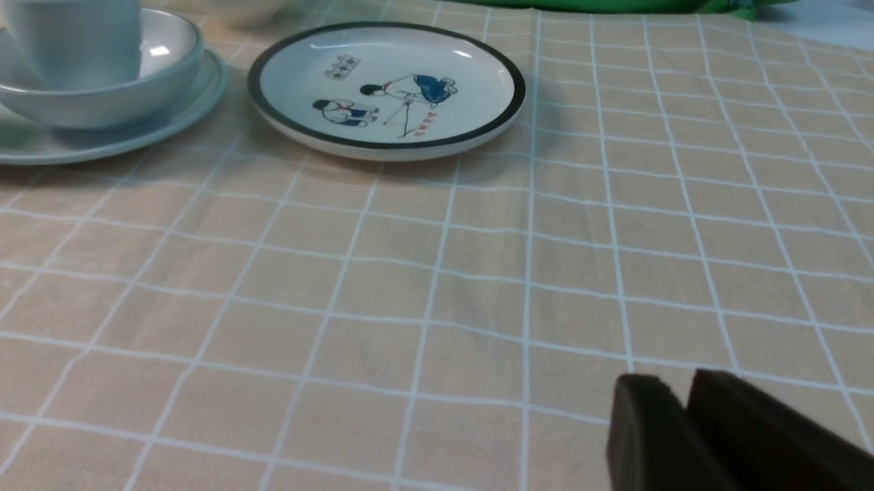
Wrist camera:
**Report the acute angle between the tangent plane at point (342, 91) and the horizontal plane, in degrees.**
1°

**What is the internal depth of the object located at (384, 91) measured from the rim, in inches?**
0.7 in

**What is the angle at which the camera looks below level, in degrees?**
42°

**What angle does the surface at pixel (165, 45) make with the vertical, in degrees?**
36°

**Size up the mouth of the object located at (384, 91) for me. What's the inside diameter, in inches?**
7.1 in

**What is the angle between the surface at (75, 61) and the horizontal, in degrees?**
86°

